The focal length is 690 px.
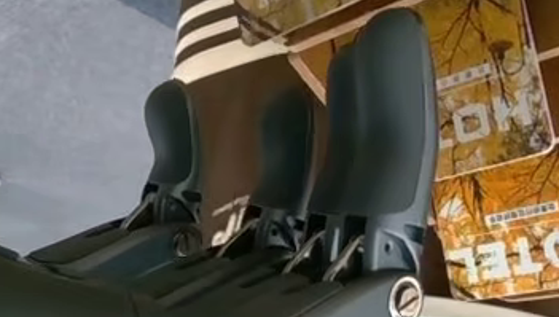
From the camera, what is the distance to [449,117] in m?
0.150

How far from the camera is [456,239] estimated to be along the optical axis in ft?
0.613

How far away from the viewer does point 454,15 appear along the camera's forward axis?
15.0cm

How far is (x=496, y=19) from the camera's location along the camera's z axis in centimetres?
14.4

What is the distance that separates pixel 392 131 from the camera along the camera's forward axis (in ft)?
0.424

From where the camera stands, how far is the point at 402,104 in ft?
0.422

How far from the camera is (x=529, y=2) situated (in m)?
0.141
